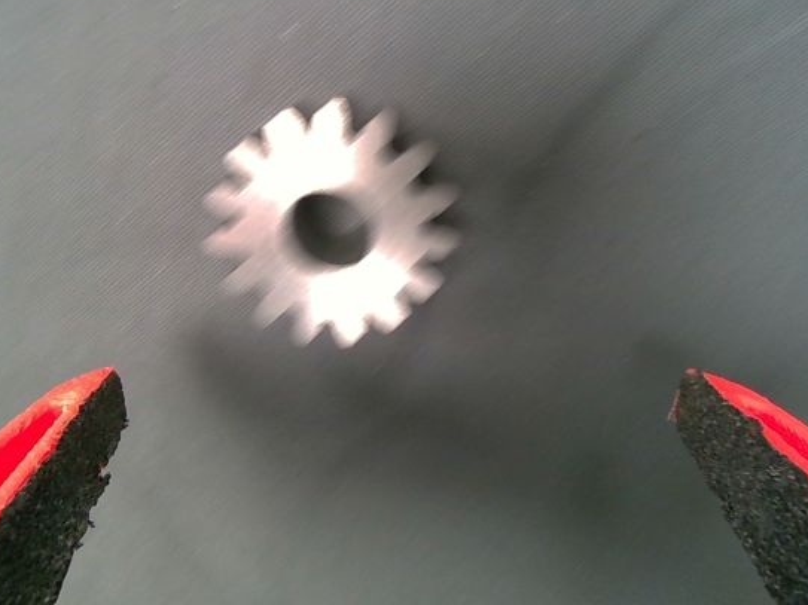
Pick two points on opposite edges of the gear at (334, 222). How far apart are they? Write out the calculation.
True size ≈ 4.8 cm
Opposite edges: (260, 138), (410, 308)
Apparent size = √((410 − 260)² + (308 − 138)²) = 227 px
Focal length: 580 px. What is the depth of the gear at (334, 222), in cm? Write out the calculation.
Distance from the camera = focal length × true size ÷ apparent size = 580 × 4.8 ÷ 227 = 12.3 cm
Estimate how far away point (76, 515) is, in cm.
8.0
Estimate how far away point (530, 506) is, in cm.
14.1
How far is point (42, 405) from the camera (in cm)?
8.2
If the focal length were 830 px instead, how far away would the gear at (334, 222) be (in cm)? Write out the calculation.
Distance from the camera = focal length × true size ÷ apparent size = 830 × 4.8 ÷ 227 = 17.6 cm
